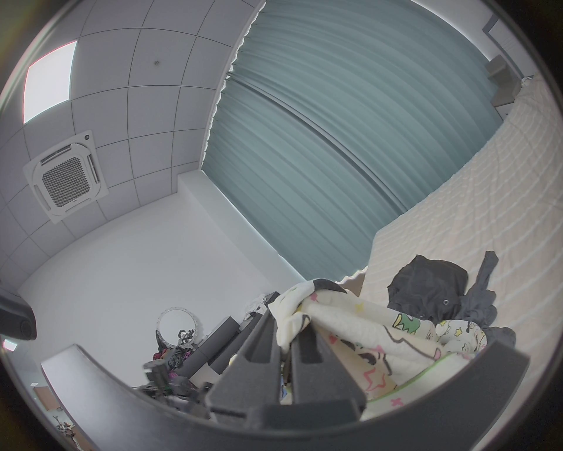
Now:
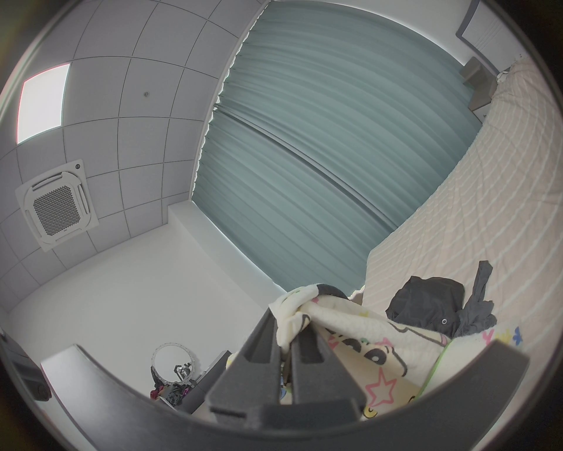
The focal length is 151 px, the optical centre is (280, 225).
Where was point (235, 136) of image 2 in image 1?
[248, 105]
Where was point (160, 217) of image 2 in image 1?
[170, 185]
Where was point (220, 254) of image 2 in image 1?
[228, 224]
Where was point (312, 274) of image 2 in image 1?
[317, 251]
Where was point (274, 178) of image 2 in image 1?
[286, 150]
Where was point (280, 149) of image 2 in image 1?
[294, 120]
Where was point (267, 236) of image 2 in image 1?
[275, 208]
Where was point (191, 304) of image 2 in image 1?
[198, 271]
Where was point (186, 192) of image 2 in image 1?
[196, 161]
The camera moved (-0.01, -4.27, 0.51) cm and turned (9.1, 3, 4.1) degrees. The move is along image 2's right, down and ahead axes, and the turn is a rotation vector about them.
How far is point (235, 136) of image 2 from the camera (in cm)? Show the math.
In image 1: (248, 105)
Lens distortion: too large to triangulate
Estimated depth ≈ 164.2 cm
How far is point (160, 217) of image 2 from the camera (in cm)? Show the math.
In image 1: (170, 185)
Lens distortion: too large to triangulate
Estimated depth ≈ 216.2 cm
